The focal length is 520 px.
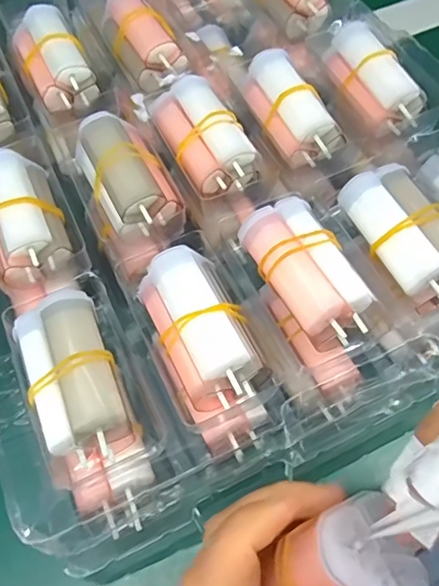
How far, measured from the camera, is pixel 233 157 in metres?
0.26

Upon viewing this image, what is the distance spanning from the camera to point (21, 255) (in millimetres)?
239

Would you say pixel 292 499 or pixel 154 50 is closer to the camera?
pixel 292 499

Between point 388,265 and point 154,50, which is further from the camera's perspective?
point 154,50

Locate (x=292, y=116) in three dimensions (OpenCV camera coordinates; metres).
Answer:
(0.038, -0.093, 0.273)

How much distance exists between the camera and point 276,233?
23.2 cm

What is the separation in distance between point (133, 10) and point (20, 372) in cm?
22.5

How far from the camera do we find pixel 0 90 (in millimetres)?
299

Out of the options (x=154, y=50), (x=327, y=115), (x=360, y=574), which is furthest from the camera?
(x=154, y=50)

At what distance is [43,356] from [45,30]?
0.674 ft

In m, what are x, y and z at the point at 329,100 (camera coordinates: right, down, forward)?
(0.067, -0.118, 0.317)

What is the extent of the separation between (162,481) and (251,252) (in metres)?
0.11

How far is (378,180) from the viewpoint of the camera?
0.794 feet

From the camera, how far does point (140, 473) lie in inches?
8.81

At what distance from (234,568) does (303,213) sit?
0.15 metres

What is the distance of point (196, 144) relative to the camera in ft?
0.86

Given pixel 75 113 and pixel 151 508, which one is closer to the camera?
pixel 151 508

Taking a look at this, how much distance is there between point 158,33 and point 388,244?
0.605 ft

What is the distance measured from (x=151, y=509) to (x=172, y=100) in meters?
0.20

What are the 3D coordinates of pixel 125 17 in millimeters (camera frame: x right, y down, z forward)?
(-56, -165, 309)

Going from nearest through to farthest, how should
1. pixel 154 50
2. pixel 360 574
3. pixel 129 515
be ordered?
1. pixel 360 574
2. pixel 129 515
3. pixel 154 50

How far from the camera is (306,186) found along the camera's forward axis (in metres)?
0.30

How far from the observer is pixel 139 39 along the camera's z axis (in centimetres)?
30.1
